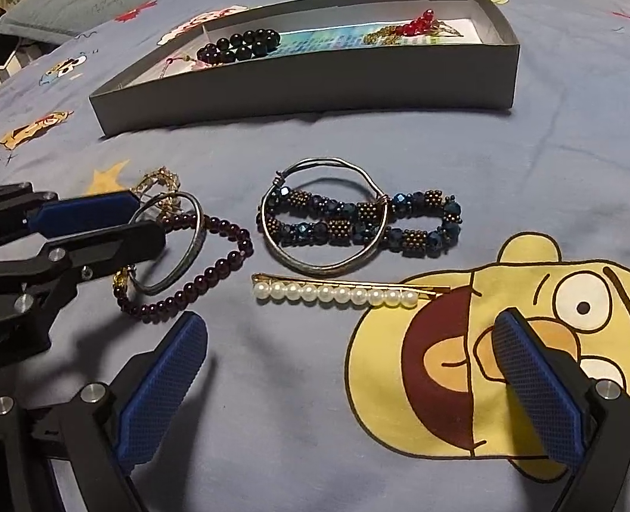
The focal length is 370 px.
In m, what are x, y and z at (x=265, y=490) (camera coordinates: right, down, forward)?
(-0.017, 0.073, 0.096)

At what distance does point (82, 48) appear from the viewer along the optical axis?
1.757ft

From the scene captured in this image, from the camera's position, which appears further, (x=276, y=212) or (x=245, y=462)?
(x=276, y=212)

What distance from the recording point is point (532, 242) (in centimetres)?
11.5

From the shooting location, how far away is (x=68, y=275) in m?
0.11

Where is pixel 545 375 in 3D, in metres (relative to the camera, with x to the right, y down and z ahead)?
(0.055, 0.031, 0.073)

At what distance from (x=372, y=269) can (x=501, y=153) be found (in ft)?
0.26

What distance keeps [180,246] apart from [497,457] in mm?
148

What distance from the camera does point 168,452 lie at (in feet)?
0.35

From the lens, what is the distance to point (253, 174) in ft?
0.56

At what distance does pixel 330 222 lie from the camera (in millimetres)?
139

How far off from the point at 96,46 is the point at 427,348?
72.7 centimetres

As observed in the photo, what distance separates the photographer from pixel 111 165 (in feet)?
0.70

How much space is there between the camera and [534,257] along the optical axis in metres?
0.11

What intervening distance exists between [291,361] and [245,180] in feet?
0.30

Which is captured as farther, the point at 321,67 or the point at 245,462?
the point at 321,67

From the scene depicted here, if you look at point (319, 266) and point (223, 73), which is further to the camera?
point (223, 73)

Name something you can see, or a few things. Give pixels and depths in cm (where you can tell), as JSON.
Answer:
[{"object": "soft blue cartoon-print bedspread", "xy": [589, 158], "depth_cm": 12.5}, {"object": "pearl hair pin", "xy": [339, 292], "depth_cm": 12.3}, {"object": "blue beaded bracelet", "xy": [327, 233]}]
